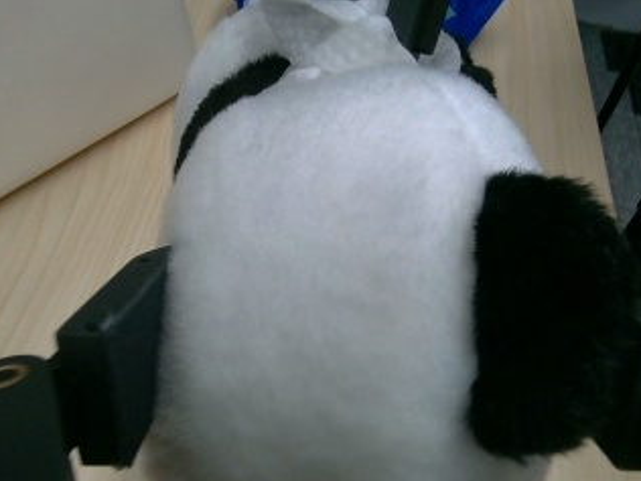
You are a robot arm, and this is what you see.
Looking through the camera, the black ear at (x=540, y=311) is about 2.4 in away.
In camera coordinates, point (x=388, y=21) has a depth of 4.5 in.
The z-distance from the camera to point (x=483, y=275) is 2.6 in.
